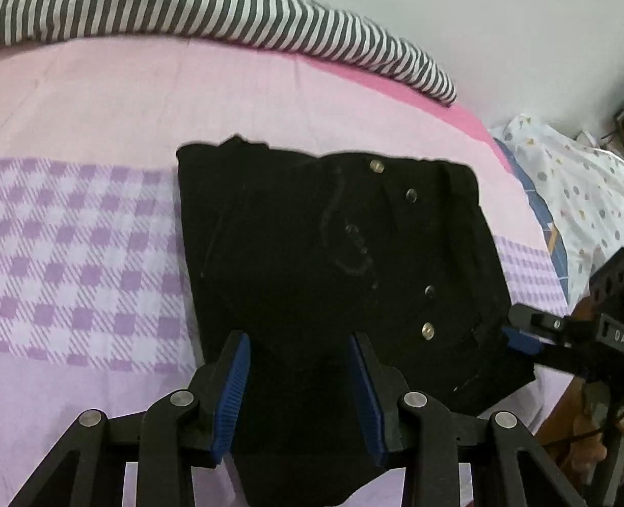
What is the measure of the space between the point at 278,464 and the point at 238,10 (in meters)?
0.428

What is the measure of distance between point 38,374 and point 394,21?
697mm

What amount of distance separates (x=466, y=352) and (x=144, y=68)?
0.380m

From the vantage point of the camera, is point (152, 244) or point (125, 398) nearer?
point (125, 398)

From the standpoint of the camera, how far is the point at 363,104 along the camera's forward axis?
1.229 feet

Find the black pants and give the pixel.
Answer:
[336,259]

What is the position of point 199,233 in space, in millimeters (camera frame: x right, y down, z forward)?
(-56, -10, 151)

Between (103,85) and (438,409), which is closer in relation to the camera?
(438,409)

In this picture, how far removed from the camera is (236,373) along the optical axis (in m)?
0.092

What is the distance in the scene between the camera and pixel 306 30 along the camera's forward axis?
34.5 cm

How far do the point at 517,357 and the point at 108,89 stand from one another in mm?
437

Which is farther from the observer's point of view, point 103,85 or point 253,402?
point 103,85

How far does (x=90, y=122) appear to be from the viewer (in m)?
0.187

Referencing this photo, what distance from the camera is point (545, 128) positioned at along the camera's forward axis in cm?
76.3

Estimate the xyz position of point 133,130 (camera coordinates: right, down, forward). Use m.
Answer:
(-0.138, -0.097, 0.202)

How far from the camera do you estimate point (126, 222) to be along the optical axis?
16.7cm

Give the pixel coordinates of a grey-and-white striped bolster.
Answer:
(173, 9)

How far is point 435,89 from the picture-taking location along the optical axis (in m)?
0.493

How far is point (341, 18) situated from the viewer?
1.170 ft
